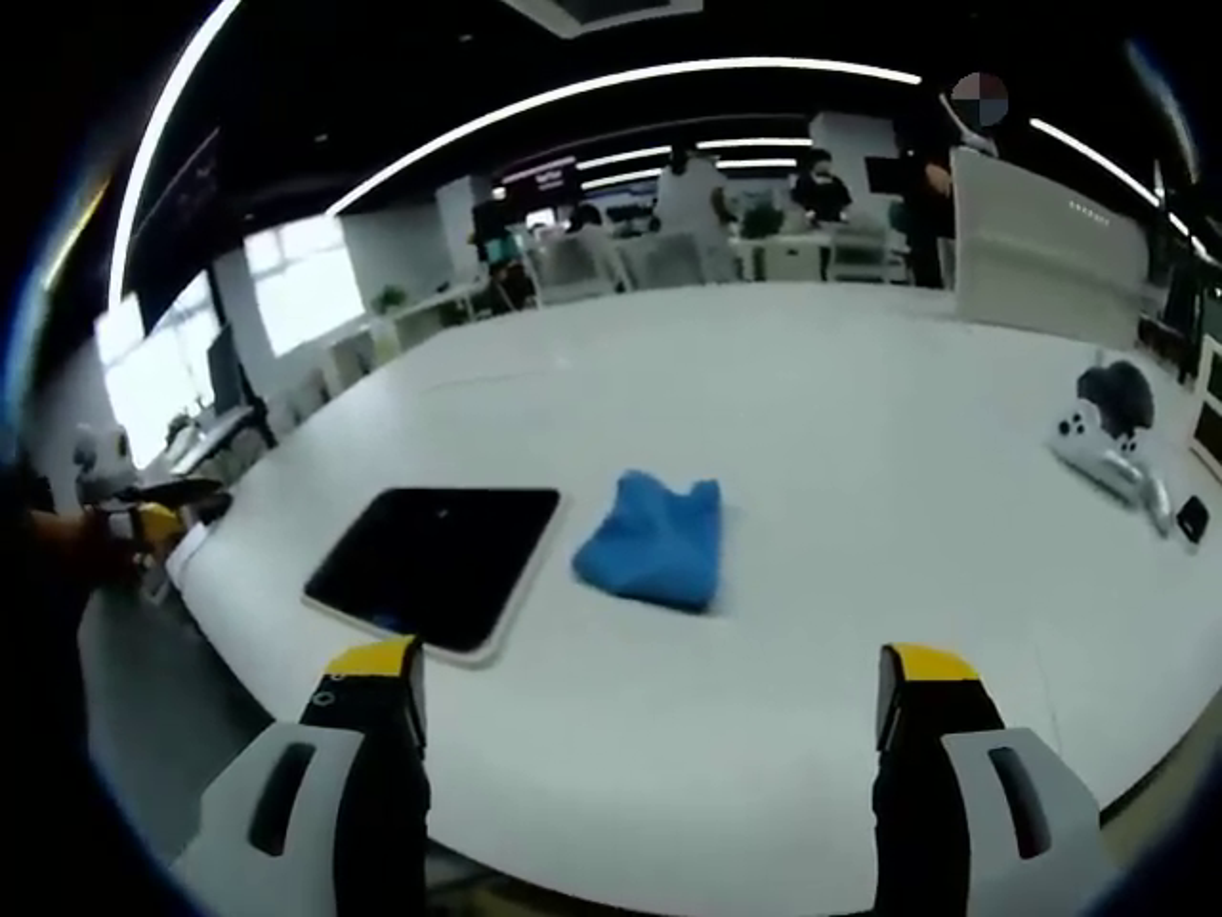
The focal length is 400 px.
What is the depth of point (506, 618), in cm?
22.5
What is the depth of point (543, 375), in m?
0.599
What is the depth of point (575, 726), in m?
0.167
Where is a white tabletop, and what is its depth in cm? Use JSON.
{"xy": [860, 478], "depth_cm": 28.1}
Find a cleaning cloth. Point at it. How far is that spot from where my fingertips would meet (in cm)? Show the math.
Where the fingertips would meet: pixel (666, 632), depth ≈ 12.8 cm
Cleaning cloth: pixel (652, 539), depth ≈ 24.6 cm
Forward = object depth - fingertip depth = 24.6 - 12.8 = 11.8 cm
Right of the fingertips ≈ 0.0 cm
Down from the fingertips ≈ -1.1 cm
Total distance = sqrt(forward^2 + right^2 + down^2) = sqrt(11.8^2 + 0.0^2 + (-1.1)^2) = 11.9 cm
